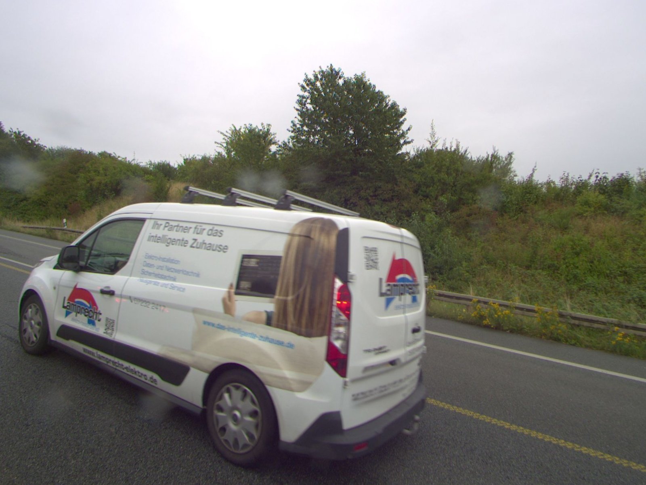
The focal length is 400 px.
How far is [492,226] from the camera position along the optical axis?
18746mm

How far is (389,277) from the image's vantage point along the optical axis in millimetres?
2508

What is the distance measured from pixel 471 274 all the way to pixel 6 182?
4762 cm

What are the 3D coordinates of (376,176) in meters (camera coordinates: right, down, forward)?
(3.01, -3.52, 22.29)

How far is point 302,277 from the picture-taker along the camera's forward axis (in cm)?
259

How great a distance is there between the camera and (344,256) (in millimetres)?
2467

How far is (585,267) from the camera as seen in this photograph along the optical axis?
14.2 m

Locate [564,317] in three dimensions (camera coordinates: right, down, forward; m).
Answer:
(6.48, 1.94, 10.40)

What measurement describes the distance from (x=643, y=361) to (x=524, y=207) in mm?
12390

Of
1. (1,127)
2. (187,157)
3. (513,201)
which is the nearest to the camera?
(513,201)

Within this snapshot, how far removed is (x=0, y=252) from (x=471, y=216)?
61.7 ft

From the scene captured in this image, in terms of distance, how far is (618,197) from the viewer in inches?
731

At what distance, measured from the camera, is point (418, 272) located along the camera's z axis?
111 inches

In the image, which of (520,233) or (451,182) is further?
(451,182)

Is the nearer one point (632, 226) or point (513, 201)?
point (632, 226)

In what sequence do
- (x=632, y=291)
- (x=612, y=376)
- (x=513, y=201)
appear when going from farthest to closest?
(x=513, y=201) > (x=632, y=291) > (x=612, y=376)

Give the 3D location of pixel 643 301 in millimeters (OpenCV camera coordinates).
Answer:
(10719, 1901, 12880)

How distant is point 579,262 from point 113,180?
3748 cm

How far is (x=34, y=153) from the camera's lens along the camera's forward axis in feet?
163

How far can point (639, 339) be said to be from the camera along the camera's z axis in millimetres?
9676

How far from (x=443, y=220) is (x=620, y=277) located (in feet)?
22.7

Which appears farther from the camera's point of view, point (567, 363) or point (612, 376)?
point (567, 363)

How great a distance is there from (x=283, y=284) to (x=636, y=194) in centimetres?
2082
